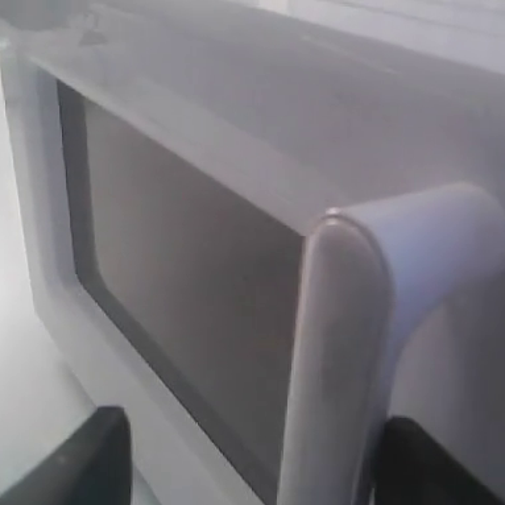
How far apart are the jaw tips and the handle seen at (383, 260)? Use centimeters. The fingertips are 4.8 cm from the handle seen at (383, 260).
